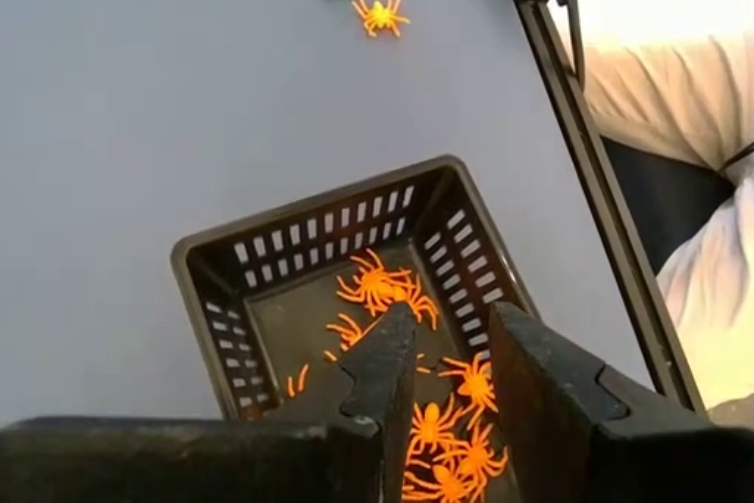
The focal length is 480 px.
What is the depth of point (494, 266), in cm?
18.0
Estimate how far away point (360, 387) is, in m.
0.066
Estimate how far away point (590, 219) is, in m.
0.252
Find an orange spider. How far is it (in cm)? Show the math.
Location: (472, 456)
Opposite edges: (463, 441), (493, 476)
Span in pixels = sqrt((493 - 463)^2 + (476 - 441)^2) = 46 px
True span ≈ 1.9 cm
Depth = focal length * true span / span in pixels = 480 * 1.9 / 46 = 19.8 cm
